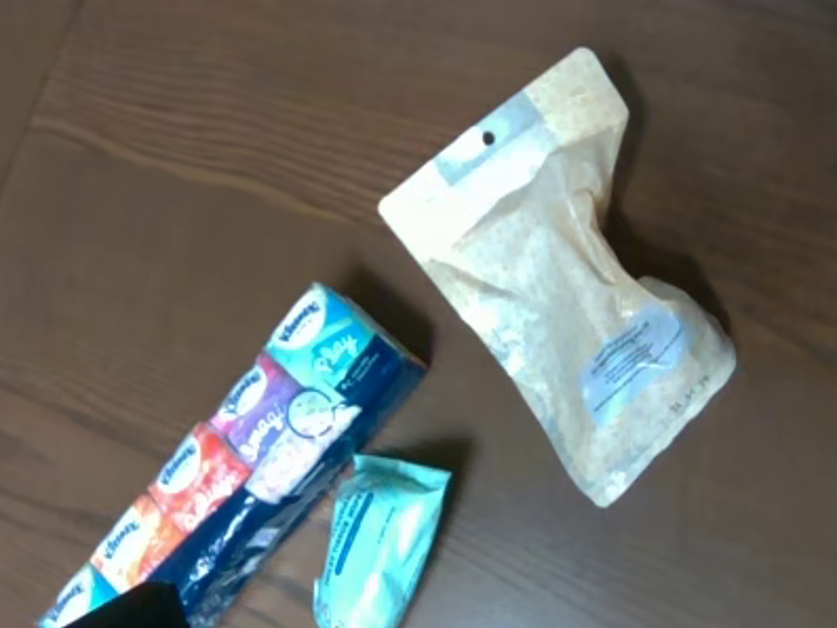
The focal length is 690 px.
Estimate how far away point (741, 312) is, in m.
0.394
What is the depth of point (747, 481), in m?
0.380
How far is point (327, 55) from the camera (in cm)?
48.3
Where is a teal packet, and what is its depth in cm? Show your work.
Pixel: (388, 498)
Endpoints: (328, 558), (413, 583)
Apparent size = √((413 - 328)² + (583 - 558)²) = 89 px
Physical size ≈ 5.0 cm
Depth = focal length · physical size / apparent size = 690 · 5.0 / 89 = 38.8 cm
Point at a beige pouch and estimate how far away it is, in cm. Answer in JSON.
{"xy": [614, 350], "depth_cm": 35.7}
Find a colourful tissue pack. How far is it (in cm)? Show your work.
Pixel: (254, 466)
Endpoints: (178, 450), (284, 537)
Apparent size = √((284 - 178)² + (537 - 450)²) = 137 px
Physical size ≈ 8.1 cm
Depth = focal length · physical size / apparent size = 690 · 8.1 / 137 = 40.8 cm
